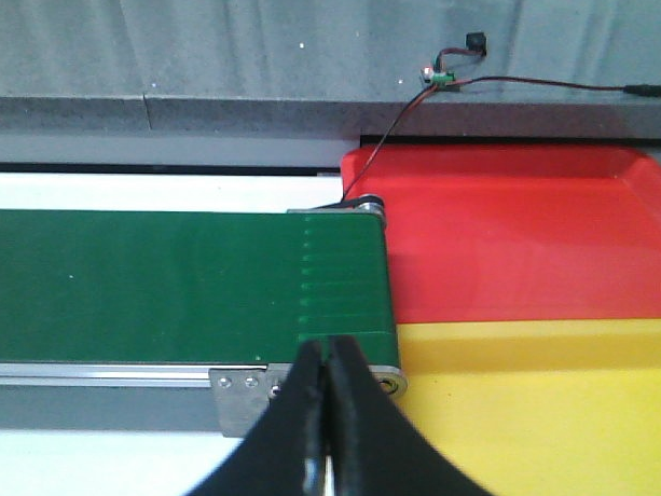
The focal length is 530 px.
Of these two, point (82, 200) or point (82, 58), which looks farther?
point (82, 58)

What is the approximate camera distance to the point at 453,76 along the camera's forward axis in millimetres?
537

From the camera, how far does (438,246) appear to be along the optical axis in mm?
497

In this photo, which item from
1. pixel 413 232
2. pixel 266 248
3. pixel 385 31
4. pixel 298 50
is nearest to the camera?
pixel 266 248

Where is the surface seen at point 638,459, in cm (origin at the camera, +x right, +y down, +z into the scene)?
(19.1, 13.1, 33.7)

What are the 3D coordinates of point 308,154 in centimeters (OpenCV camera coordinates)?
(-2.4, -10.3, 58.6)

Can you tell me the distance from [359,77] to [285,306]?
325 mm

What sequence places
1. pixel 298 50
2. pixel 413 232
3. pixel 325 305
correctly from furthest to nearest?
pixel 298 50 > pixel 413 232 > pixel 325 305

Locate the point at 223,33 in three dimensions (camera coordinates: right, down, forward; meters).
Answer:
(-0.138, -0.277, 0.683)

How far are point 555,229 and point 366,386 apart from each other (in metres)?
0.48

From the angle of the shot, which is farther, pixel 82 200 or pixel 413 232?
pixel 82 200

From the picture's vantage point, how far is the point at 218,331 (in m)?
0.33

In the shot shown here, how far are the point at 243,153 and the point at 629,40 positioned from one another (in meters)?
0.51

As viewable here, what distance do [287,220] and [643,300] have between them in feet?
0.97

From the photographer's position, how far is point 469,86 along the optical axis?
21.66 inches

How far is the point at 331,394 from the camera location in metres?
0.09

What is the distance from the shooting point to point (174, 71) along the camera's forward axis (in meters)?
0.58

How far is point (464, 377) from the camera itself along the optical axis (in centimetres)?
38.3

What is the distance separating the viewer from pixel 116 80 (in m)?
0.56

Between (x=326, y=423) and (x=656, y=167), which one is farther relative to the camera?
(x=656, y=167)

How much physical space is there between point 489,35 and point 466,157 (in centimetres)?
22.0

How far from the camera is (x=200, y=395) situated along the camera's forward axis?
14.67 inches

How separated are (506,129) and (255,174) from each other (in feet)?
0.90
